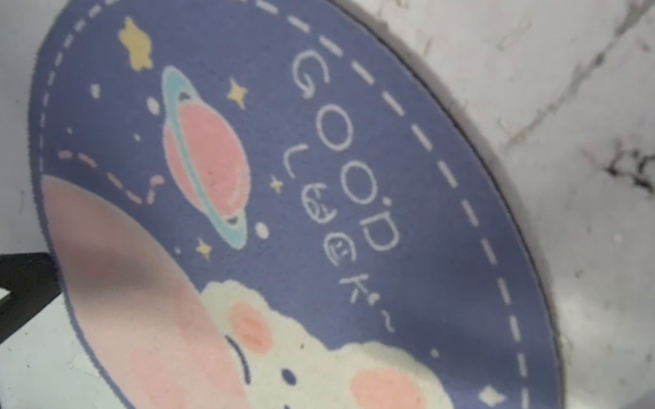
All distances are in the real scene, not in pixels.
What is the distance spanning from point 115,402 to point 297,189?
153mm

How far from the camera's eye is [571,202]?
74 mm

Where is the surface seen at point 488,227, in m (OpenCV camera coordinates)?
(0.031, 0.004, 0.086)

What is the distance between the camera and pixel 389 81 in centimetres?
8.8

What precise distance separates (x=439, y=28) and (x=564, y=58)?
0.022m

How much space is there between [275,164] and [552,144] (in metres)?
0.063

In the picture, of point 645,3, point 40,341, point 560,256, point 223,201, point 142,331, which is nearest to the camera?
point 645,3

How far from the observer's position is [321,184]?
0.351 ft

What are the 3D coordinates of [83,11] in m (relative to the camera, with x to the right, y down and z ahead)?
(-0.058, -0.045, 0.135)

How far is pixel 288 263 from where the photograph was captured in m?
0.123

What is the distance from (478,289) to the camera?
0.300ft

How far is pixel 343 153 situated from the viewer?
0.329 ft

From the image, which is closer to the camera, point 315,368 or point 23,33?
point 315,368

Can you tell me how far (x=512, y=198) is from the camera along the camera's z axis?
0.265 feet

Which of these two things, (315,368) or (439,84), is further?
(315,368)

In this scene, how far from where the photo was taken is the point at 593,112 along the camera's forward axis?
0.219 ft

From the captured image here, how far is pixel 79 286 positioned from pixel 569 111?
18.2cm

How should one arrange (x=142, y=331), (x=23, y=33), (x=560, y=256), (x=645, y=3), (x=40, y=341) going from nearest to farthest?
1. (x=645, y=3)
2. (x=560, y=256)
3. (x=23, y=33)
4. (x=142, y=331)
5. (x=40, y=341)

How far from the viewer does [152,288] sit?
16.7cm

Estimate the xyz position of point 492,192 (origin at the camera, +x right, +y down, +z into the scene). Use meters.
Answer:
(0.031, -0.002, 0.082)

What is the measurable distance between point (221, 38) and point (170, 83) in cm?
2.1

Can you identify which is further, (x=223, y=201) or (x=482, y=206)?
(x=223, y=201)

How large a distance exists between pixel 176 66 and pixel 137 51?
13mm
